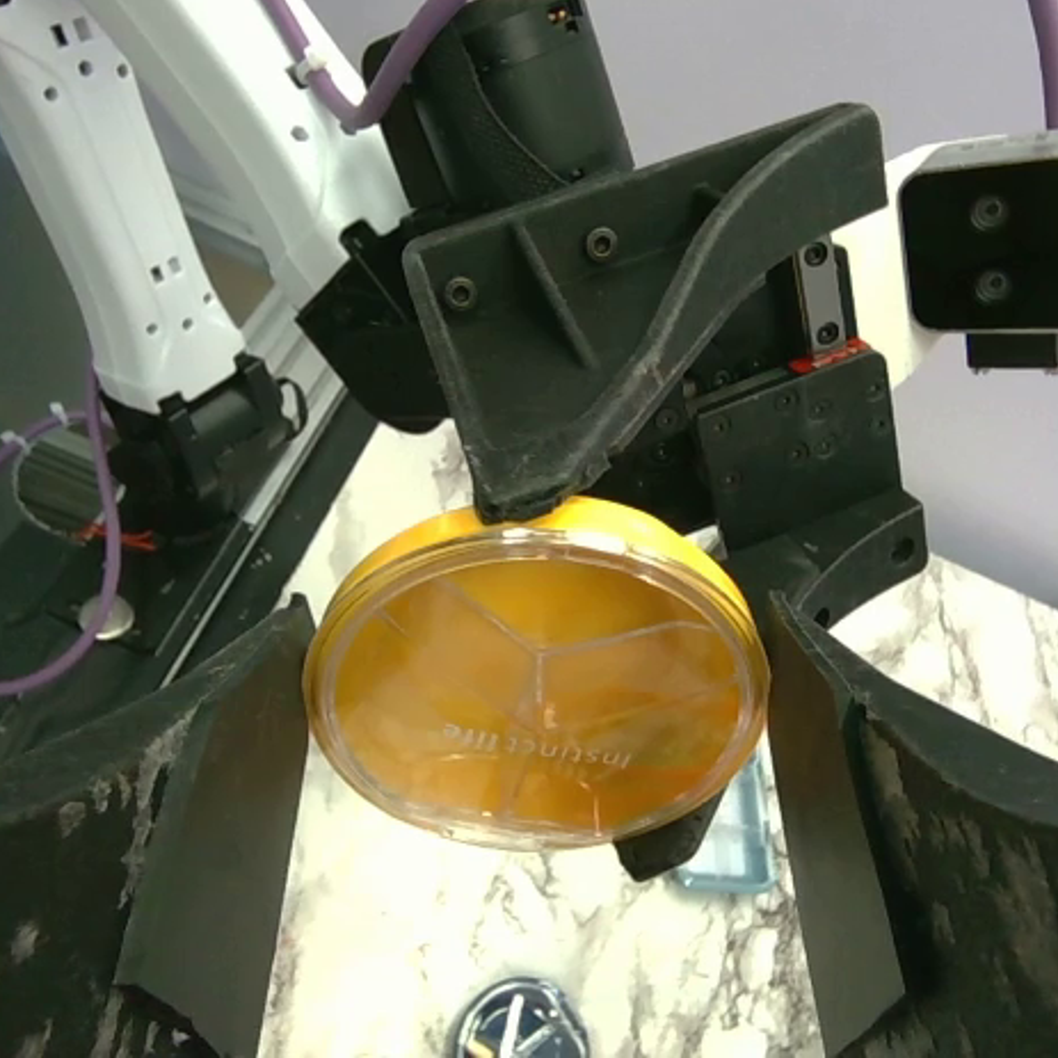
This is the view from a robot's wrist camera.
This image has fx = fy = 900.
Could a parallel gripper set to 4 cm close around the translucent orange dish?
No.
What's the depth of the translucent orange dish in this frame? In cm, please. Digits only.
14.2
